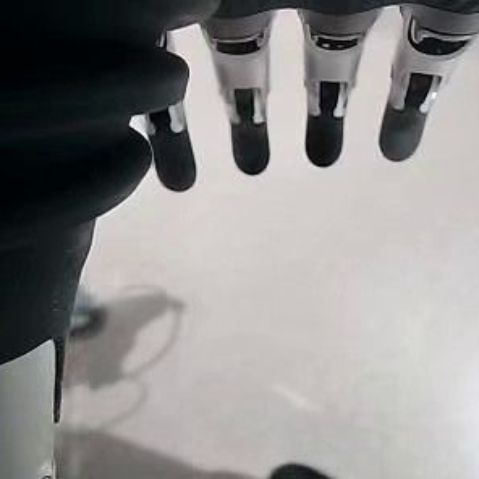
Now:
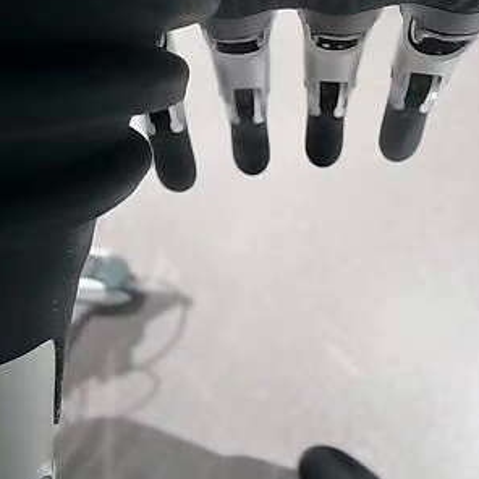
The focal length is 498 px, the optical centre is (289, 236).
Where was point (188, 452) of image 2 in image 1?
[159, 471]
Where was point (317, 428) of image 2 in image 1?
[288, 438]
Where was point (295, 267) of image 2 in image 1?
[257, 277]
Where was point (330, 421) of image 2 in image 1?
[300, 430]
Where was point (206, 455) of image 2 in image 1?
[177, 473]
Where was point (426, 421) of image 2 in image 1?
[395, 424]
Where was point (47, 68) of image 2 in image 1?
on the gripper
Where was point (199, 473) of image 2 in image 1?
out of view
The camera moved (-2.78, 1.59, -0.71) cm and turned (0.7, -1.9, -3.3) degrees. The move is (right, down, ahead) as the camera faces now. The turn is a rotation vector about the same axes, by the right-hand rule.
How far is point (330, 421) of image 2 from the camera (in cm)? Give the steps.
Match in image 1: (300, 430)
Lens distortion: small
With the camera's turn undone = (300, 430) rotated by (-0.7, 1.9, 3.3) degrees = (305, 438)
Shift in x = 305 - 330 = -25 px
Pixels from centre = 305 - 289 = 16 px
Depth = (focal length * move right - pixels from centre * move ahead) / shift = (498 * (-2.78) - 16 * (-0.71)) / (-25) = (-1384.44 - (-11.36)) / (-25) = -1373.08 / (-25) = 54.9 cm
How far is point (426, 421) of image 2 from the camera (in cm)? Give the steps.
Match in image 1: (395, 424)
Lens distortion: small
With the camera's turn undone = (395, 424) rotated by (-0.7, 1.9, 3.3) degrees = (402, 439)
Shift in x = 402 - 426 = -24 px
Pixels from centre = 402 - 289 = 113 px
Depth = (focal length * move right - pixels from centre * move ahead) / shift = (498 * (-2.78) - 113 * (-0.71)) / (-24) = (-1384.44 - (-80.23)) / (-24) = -1304.21 / (-24) = 54.3 cm
